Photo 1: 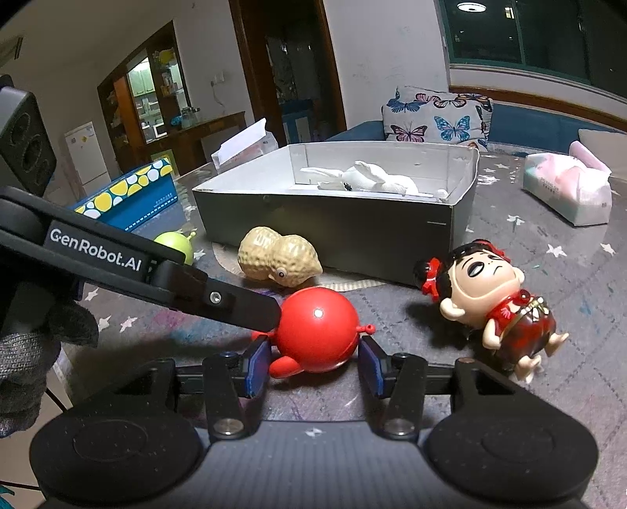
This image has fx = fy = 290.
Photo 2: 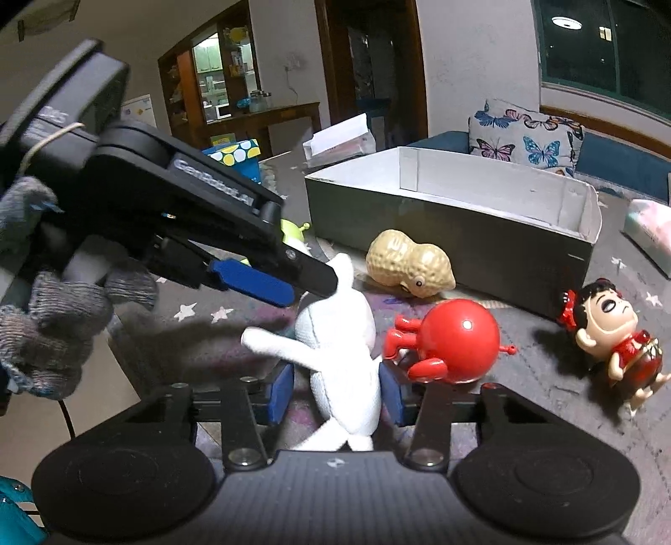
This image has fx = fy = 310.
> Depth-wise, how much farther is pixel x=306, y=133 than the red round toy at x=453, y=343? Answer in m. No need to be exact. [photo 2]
Something like 2.40 m.
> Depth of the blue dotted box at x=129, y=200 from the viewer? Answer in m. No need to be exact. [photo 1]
Depth: 0.45 m.
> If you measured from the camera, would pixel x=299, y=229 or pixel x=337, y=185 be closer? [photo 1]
Pretty sure it's pixel x=299, y=229.
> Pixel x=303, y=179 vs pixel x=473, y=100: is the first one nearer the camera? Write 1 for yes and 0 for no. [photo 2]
1
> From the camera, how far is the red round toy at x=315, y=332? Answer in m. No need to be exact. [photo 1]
0.13 m, roughly.
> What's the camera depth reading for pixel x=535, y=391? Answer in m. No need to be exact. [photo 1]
Approximately 0.12 m.
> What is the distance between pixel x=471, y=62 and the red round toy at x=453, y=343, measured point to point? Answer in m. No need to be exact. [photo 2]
Close to 2.15 m.
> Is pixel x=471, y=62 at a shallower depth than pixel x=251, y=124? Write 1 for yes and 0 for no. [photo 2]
1
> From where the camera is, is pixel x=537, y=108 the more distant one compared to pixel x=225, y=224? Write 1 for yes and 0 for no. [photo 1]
1
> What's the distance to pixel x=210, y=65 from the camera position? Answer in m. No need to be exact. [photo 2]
Close to 3.30 m.
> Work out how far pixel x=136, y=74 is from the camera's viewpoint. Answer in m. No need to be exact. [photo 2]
Somewhere near 2.98 m.
